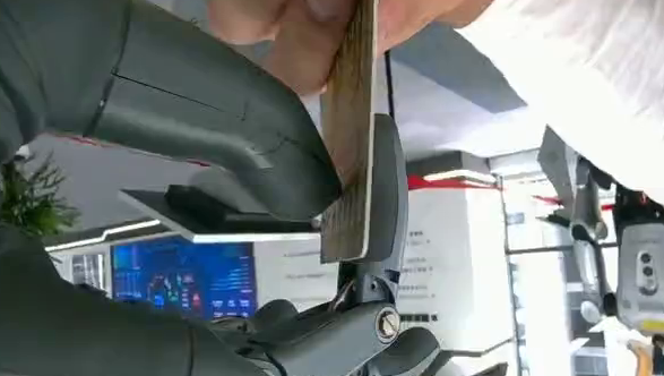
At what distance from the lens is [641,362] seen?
150.8 centimetres

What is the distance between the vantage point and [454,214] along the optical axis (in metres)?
4.788

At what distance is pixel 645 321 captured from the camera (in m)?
1.482

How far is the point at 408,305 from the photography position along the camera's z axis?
4.949 metres

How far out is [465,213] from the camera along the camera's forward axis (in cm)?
473.4

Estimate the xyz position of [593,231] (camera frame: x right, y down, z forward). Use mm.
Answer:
(942, 158, 1741)

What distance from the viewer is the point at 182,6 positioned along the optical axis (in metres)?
1.291

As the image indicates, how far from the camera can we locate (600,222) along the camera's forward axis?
175.7cm

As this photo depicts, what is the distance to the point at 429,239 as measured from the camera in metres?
4.880

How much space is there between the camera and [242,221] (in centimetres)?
112.4

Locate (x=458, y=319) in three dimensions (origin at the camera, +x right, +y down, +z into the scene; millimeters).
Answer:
(1246, 1300, 4725)
